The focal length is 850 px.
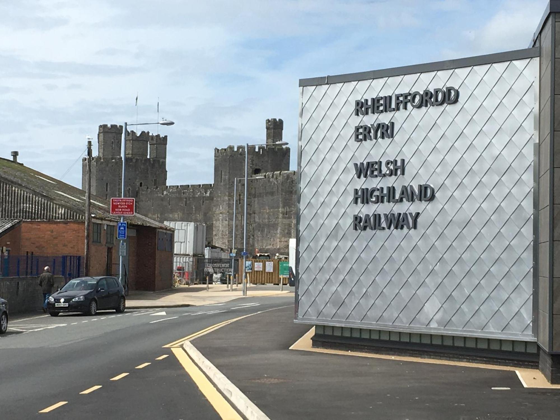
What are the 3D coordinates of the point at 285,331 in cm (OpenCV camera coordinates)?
(15, 310, 2175)

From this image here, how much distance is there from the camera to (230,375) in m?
13.0

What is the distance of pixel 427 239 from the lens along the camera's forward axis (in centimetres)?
1488

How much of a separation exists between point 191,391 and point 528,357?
549 centimetres

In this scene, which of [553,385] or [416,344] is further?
[416,344]

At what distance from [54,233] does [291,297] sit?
1266 centimetres

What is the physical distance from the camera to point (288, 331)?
21.5m

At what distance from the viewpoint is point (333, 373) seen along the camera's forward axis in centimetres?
1317

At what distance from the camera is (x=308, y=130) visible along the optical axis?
669 inches

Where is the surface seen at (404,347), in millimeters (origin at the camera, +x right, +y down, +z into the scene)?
(2248, 2491, 15336)

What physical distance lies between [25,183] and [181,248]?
1148 inches

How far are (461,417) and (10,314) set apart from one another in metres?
23.7

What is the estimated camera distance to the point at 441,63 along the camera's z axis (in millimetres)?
14992

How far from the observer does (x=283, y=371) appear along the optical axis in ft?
44.6

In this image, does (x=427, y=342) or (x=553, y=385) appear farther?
(x=427, y=342)

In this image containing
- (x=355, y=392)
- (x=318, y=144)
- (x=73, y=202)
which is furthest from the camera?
(x=73, y=202)

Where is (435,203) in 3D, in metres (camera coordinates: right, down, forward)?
(2.71, -0.11, 14.81)

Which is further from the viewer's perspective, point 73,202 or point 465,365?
point 73,202

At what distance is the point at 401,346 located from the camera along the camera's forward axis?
15.4 metres

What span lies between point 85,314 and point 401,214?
17.4 metres

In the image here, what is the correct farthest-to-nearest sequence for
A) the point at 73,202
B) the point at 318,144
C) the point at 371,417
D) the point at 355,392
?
1. the point at 73,202
2. the point at 318,144
3. the point at 355,392
4. the point at 371,417

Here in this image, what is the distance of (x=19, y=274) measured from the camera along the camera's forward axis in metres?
32.2

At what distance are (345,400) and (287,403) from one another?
73 cm
